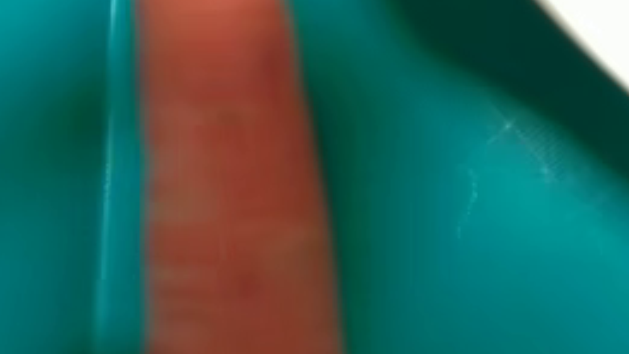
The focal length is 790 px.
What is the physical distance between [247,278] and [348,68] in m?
0.027

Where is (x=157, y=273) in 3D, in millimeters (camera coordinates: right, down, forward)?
(-18, 11, 89)

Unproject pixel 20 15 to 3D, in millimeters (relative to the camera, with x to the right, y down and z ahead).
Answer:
(-33, -18, 86)

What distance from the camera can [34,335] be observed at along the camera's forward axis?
3.62 inches

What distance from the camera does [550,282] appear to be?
0.092 m

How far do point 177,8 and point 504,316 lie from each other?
52mm

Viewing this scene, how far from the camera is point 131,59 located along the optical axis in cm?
9.6

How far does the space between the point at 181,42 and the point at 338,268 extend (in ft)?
0.105

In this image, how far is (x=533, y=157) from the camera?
9.2 cm

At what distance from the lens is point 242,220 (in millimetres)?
87

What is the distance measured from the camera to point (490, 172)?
92 millimetres

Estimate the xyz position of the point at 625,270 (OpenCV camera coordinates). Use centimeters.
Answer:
(3.4, 1.1, 9.2)

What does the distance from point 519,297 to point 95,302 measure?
0.052m

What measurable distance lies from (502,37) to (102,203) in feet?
0.168

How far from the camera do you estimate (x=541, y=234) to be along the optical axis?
0.302ft

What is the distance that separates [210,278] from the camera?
86 millimetres

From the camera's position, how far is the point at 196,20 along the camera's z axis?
0.089 m

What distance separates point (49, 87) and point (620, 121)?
64 millimetres
